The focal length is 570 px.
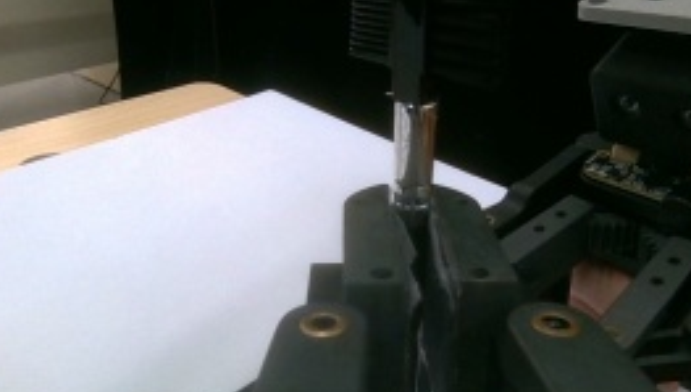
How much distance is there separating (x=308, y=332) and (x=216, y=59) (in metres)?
1.510

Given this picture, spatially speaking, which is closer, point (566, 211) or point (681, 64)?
point (681, 64)

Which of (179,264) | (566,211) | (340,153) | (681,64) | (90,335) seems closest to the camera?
(681,64)

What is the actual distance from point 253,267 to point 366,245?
290mm

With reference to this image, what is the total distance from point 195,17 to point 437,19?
1.429m

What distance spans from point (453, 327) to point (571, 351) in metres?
0.016

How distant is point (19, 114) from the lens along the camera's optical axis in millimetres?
1714

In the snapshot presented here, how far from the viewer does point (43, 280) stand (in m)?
0.327

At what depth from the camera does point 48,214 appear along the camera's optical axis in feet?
1.249

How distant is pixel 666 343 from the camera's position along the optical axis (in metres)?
0.135

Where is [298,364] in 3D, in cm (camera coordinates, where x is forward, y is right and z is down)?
(6.3, -0.5, 1.9)

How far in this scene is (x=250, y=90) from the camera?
1449 mm

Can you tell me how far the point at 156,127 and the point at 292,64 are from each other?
834mm

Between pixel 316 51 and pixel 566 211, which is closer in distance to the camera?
pixel 566 211

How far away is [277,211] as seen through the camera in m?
0.429

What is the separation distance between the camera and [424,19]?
0.086m

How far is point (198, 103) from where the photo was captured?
622 mm

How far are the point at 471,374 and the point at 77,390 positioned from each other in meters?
0.248

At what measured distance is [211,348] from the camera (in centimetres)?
30.4

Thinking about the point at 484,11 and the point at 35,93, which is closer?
the point at 484,11

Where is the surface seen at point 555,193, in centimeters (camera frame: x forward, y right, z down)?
(20.4, 7.6, -0.1)

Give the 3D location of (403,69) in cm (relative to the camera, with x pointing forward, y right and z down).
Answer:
(9.0, 0.9, -2.0)

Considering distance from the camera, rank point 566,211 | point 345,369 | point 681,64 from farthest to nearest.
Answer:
point 566,211, point 681,64, point 345,369
